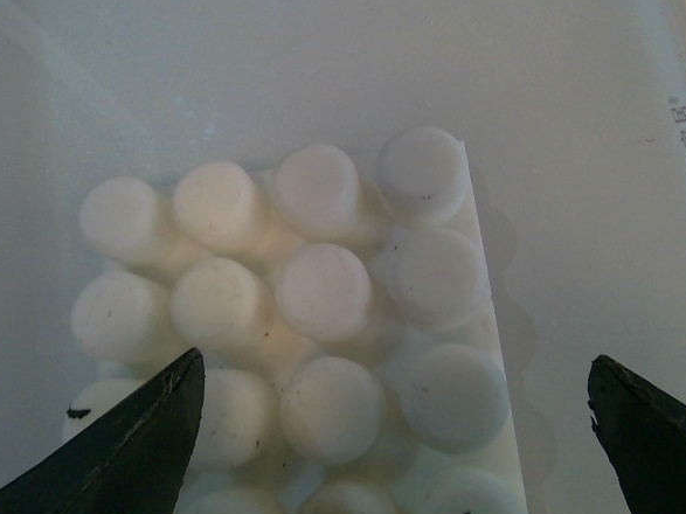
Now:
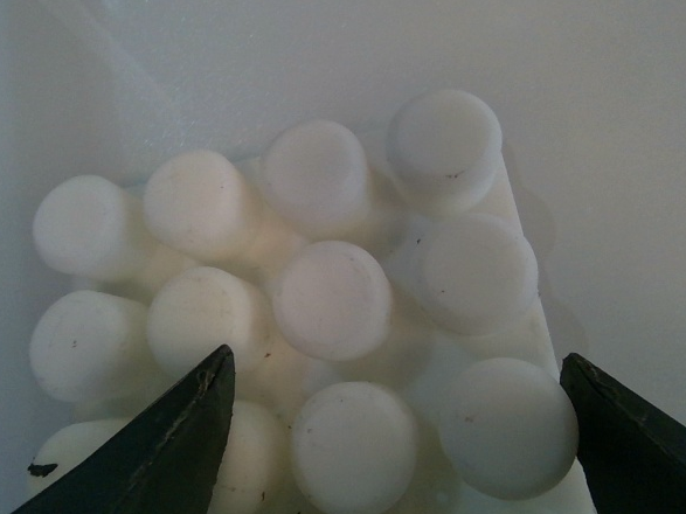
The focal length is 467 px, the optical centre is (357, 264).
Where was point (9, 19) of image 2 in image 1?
out of view
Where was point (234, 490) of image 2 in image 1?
moved
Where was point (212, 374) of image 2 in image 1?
on the gripper
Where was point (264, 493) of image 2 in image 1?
moved
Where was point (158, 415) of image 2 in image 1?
on the gripper
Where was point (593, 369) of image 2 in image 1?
on the gripper
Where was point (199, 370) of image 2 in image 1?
on the gripper
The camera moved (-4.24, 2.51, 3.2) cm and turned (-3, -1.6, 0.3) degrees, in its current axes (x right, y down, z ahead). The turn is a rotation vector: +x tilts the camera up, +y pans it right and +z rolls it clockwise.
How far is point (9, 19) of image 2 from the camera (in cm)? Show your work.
Same point in image 1: out of view, so can't triangulate
Depth: about 17.0 cm
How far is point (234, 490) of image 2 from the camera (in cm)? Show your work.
Same point in image 1: it moved, so can't triangulate
Depth: about 9.2 cm
